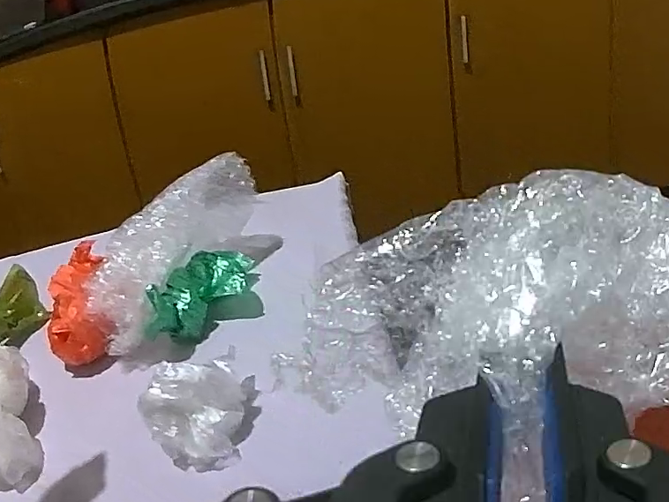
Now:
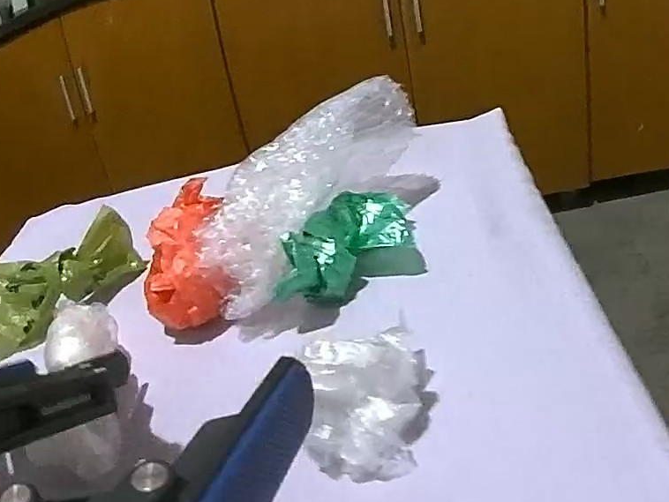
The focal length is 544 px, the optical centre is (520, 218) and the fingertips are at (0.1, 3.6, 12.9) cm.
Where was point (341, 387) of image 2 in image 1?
[182, 397]
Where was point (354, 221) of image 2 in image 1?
[207, 275]
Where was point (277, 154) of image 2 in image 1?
[143, 222]
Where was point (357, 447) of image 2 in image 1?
[196, 444]
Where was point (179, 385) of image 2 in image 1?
[77, 408]
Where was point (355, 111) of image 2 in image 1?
[205, 184]
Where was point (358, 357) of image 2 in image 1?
[192, 375]
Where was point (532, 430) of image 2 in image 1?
[321, 432]
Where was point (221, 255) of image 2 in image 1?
[104, 303]
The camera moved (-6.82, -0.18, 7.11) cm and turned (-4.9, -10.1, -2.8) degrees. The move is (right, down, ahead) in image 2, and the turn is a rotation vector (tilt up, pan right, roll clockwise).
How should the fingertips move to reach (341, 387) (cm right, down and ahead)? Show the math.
In image 1: (182, 397)
Lens distortion: too large to triangulate
Depth ~ 20.3 cm
Right of the camera ~ -7.2 cm
Down from the camera ~ 6.8 cm
From the fingertips = (right, down, depth) - fingertips = (-7.2, 6.8, 20.3) - (0.1, 3.6, 12.9) = (-7.3, 3.2, 7.4) cm
Is that point where the fingertips would close? no
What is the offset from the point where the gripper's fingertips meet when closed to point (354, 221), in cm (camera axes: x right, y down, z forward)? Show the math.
In image 1: (207, 275)
Lens distortion: too large to triangulate
Depth ~ 32.8 cm
Right of the camera ~ -10.4 cm
Down from the camera ~ 0.2 cm
From the fingertips = (right, down, depth) - fingertips = (-10.4, 0.2, 32.8) - (0.1, 3.6, 12.9) = (-10.5, -3.4, 19.9) cm
Is that point where the fingertips would close? no
